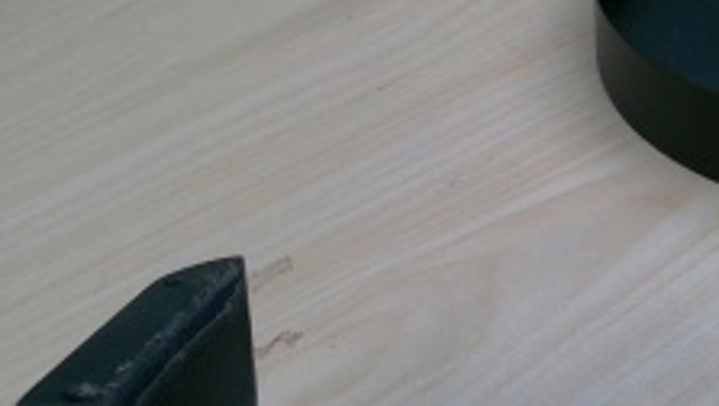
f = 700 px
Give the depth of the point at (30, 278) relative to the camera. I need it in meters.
0.257m
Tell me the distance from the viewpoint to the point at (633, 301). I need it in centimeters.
17.4cm
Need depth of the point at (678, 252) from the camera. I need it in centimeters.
17.9cm
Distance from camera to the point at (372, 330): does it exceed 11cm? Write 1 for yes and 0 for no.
1
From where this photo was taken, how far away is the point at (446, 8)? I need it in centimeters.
28.6cm
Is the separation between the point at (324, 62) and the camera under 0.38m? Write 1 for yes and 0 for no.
1
